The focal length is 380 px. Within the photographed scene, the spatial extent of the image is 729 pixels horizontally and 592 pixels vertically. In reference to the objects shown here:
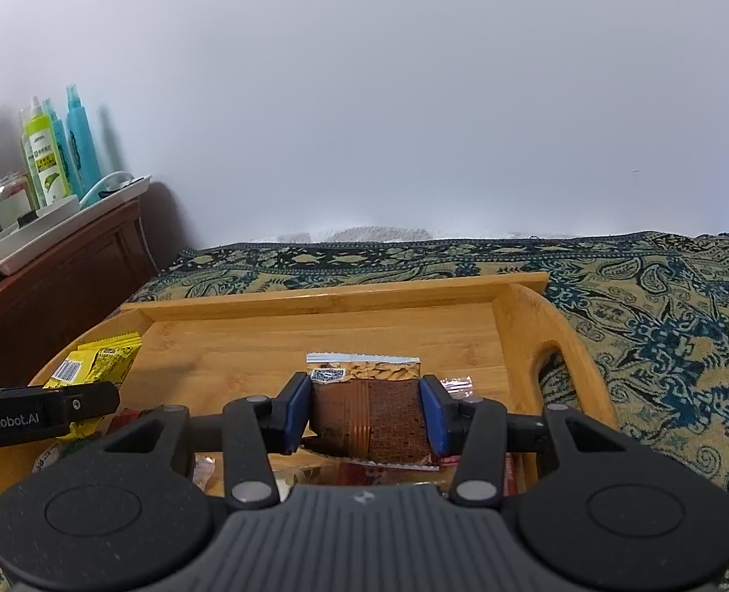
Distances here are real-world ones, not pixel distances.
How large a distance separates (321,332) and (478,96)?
32.2 cm

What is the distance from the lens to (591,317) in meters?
0.246

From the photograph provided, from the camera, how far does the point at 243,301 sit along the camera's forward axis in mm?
300

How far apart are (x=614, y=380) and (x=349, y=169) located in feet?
1.271

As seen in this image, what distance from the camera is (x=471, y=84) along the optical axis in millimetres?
380

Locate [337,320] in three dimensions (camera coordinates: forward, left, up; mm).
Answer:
(280, 19, -18)

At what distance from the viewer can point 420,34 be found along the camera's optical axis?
14.26 inches

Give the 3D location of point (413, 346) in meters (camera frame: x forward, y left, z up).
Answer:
(0.240, -0.031, -0.032)

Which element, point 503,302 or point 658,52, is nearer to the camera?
point 503,302

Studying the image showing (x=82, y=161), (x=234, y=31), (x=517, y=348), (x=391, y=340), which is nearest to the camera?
(x=517, y=348)

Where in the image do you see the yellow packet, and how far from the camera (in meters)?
[94, 372], 0.191 meters

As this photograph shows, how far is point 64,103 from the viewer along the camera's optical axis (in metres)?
0.443

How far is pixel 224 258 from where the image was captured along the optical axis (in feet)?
1.578

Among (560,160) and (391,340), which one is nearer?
(391,340)

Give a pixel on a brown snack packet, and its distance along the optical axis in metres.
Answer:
(370,409), 0.127 metres

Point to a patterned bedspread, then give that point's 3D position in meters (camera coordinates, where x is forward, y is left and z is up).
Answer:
(680, 321), at (0.218, -0.239, -0.020)

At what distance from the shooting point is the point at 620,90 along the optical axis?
33.1 centimetres

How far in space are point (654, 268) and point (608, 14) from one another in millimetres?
299

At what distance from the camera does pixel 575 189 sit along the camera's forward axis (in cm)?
41.0

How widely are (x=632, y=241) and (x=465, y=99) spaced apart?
0.252m
